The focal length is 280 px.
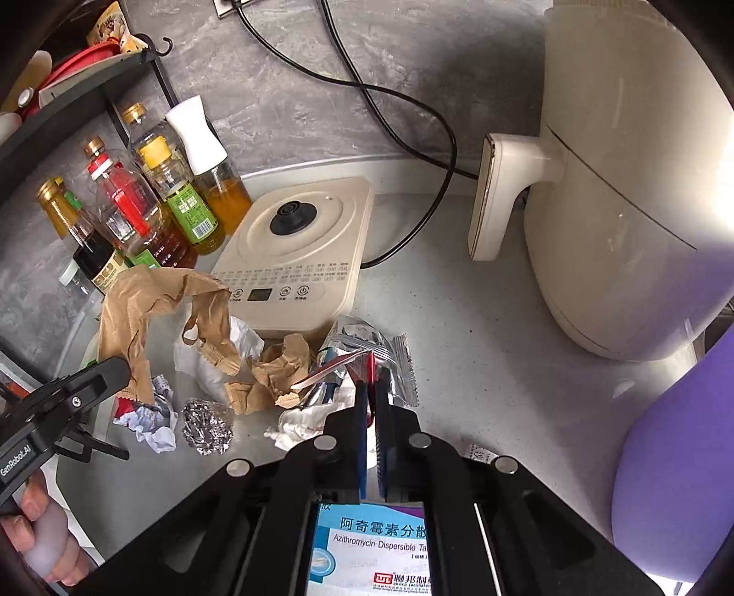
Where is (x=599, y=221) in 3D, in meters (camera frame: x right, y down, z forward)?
(0.133, -0.053, 0.113)

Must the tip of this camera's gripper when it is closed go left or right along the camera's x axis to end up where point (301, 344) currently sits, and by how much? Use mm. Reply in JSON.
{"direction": "left", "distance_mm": 45}

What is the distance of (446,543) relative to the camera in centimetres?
4.0

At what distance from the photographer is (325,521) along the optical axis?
13.3cm

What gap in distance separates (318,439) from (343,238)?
0.21 meters

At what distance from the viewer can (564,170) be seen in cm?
13.0

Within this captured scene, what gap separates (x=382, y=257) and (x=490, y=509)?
0.23m

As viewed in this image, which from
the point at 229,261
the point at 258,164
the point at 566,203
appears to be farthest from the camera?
the point at 258,164

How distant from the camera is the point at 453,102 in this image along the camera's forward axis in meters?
0.23

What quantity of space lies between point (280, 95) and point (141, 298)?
293 mm

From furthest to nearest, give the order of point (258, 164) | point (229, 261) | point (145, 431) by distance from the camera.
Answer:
point (258, 164) > point (229, 261) > point (145, 431)

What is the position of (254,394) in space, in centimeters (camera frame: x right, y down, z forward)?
(-8.1, 5.9, 18.8)

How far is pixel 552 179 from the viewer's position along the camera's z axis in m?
0.14

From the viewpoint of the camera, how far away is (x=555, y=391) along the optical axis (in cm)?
16.9

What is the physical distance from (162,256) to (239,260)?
12.6 centimetres

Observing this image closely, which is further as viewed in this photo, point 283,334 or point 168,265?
point 168,265

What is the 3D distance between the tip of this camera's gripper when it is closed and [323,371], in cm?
4.2

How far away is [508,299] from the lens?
22.1cm

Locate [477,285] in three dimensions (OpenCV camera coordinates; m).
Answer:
(0.098, -0.025, 0.235)

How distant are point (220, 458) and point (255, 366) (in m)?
0.11

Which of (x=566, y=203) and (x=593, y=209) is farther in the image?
(x=566, y=203)

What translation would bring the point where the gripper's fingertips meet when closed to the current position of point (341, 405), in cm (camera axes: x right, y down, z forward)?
(-1.6, 1.8, 3.3)

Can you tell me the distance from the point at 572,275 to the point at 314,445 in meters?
0.19

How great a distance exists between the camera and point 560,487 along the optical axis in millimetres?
130

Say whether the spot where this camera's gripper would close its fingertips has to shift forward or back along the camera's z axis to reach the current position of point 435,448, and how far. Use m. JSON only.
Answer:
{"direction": "back", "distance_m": 0.056}

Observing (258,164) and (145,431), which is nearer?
(145,431)

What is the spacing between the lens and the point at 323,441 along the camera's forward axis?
77mm
